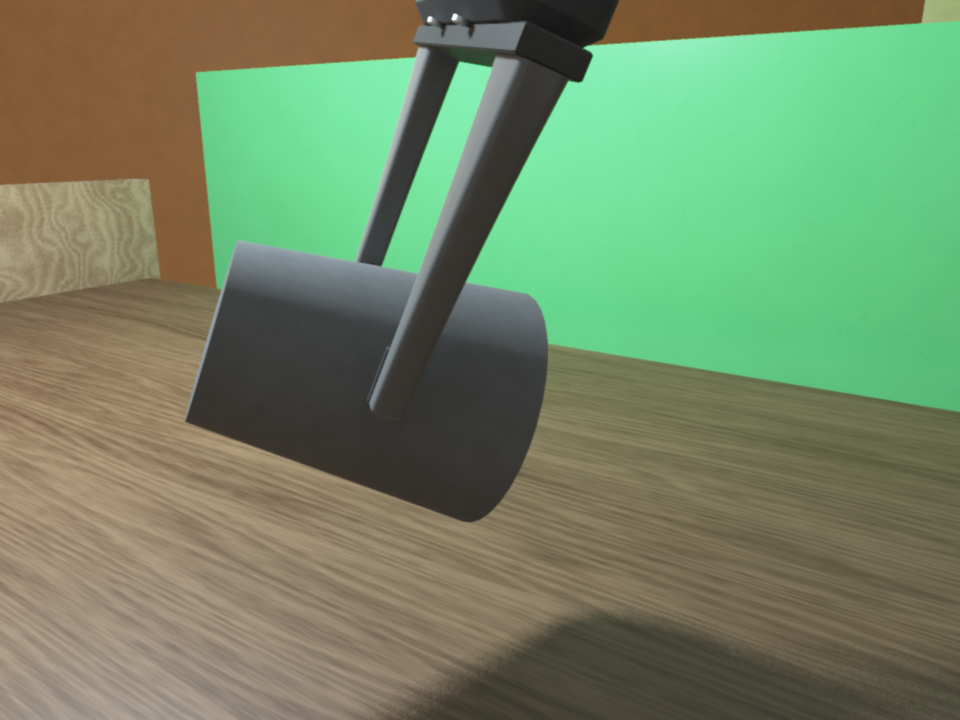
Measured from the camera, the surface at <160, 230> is 90.8 inches away.
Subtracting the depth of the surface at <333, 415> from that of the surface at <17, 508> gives 6.2 inches.
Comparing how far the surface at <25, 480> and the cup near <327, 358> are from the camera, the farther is the surface at <25, 480>.
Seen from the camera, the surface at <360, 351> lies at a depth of 7.6 inches.
